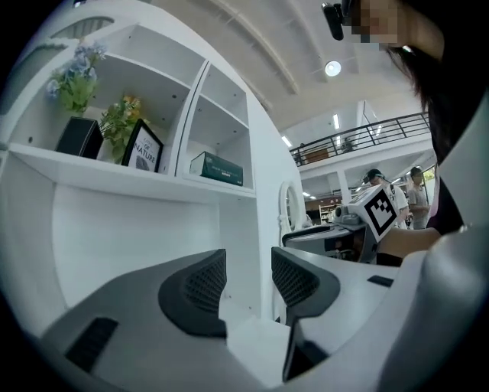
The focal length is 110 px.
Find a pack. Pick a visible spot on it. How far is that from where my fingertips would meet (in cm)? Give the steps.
Where the fingertips would meet: at (253, 246), depth ≈ 11.0 cm
Pack: at (217, 168), depth ≈ 31.8 cm
Ahead = object depth − fingertip depth = 31.8 − 11.0 = 20.8 cm
Right of the fingertips ≈ -8.8 cm
Down from the fingertips ≈ -12.4 cm
Distance = √(ahead² + right² + down²) = √(20.8² + (-8.8)² + (-12.4)²) = 25.8 cm
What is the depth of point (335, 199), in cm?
564.4
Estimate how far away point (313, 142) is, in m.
3.850
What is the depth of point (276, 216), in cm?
108.9
